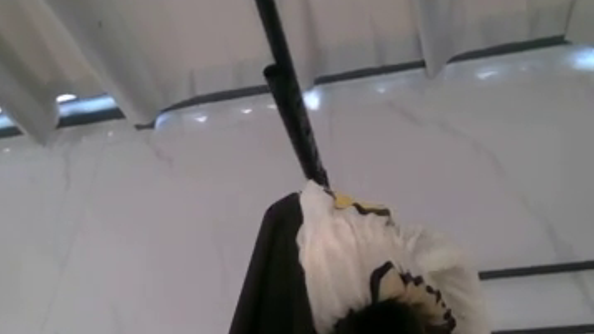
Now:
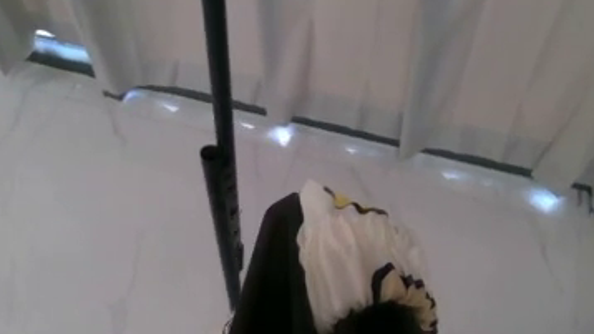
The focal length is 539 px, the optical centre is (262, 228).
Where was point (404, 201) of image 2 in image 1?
[450, 113]
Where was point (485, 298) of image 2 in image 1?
[566, 167]
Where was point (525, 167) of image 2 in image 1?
[556, 34]
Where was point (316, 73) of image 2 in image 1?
[321, 30]
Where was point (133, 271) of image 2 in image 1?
[223, 267]
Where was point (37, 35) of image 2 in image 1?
[59, 102]
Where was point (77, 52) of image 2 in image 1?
[99, 102]
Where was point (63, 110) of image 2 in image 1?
[106, 156]
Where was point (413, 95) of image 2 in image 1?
[421, 8]
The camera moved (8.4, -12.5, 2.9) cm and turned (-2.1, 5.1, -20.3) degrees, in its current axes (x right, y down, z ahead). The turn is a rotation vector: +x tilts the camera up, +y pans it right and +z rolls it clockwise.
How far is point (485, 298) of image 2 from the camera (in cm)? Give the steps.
Same point in image 1: (566, 167)
Lens distortion: small
Corrected for the turn = (566, 167) rotated by (2.1, -5.1, 20.3) degrees = (512, 247)
Shift in y = 247 - 298 = -51 px
Pixels from centre = 247 - 228 = 19 px
Depth = (focal length * move down - pixels from centre * move ahead) / shift = (539 * (-12.5) - 19 * 2.9) / (-51) = (-6737.5 - 55.1) / (-51) = -6792.6 / (-51) = 133.2 cm
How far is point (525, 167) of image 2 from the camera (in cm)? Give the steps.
Same point in image 1: (556, 34)
Lens distortion: small
Corrected for the turn = (556, 34) rotated by (2.1, -5.1, 20.3) degrees = (549, 124)
Shift in y = 124 - 167 = -43 px
Pixels from centre = 124 - 228 = -104 px
Depth = (focal length * move down - pixels from centre * move ahead) / shift = (539 * (-12.5) - (-104) * 2.9) / (-43) = (-6737.5 - (-301.6)) / (-43) = -6435.9 / (-43) = 149.7 cm
